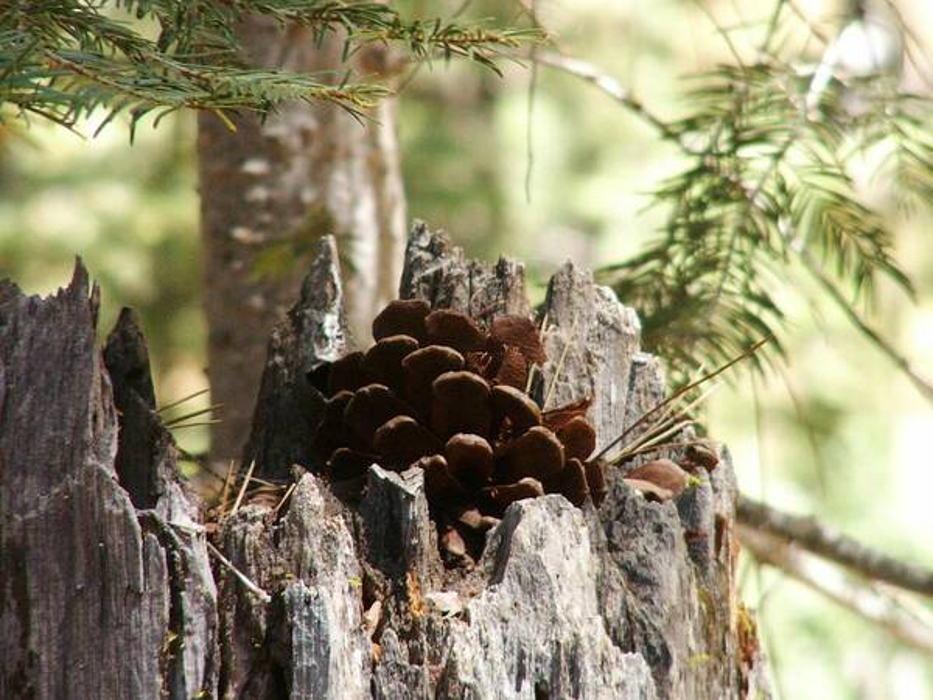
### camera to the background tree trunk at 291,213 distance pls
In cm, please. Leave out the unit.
221.7

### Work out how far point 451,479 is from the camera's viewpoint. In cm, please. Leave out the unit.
145.8

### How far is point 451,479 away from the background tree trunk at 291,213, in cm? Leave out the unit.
83.5

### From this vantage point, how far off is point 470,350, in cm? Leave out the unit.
152.9

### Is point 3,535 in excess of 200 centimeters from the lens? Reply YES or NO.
NO.

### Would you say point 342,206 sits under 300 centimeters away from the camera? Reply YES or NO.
YES.

